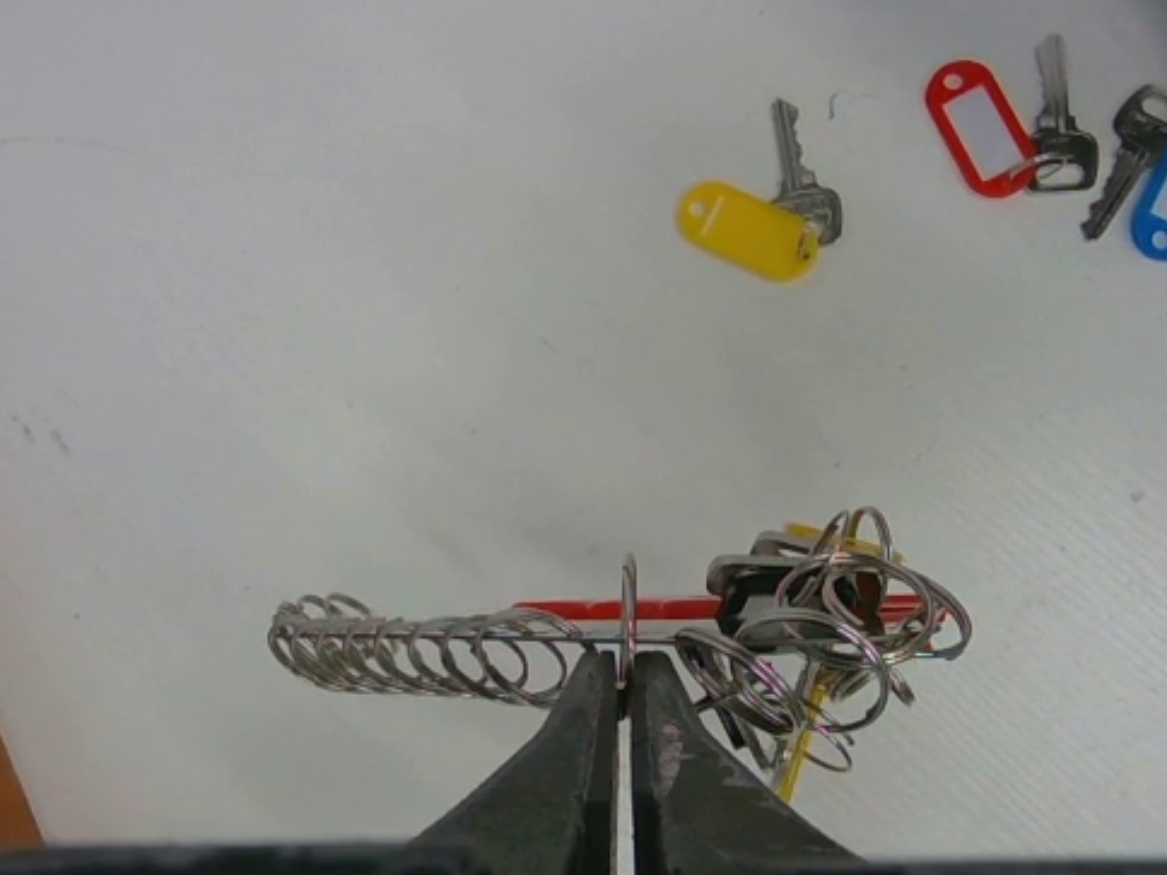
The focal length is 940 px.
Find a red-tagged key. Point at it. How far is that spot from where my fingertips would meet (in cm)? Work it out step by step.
Where the fingertips would meet: pixel (624, 667), depth: about 14.9 cm
Red-tagged key: pixel (992, 148), depth: about 30.2 cm
Forward = object depth - fingertip depth = 30.2 - 14.9 = 15.3 cm
Right of the fingertips: about 11.6 cm
Down from the fingertips: about -14.8 cm
Total distance = sqrt(forward^2 + right^2 + down^2) = sqrt(15.3^2 + 11.6^2 + (-14.8)^2) = 24.2 cm
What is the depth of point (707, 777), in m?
0.093
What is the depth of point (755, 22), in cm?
31.7
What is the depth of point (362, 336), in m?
0.326
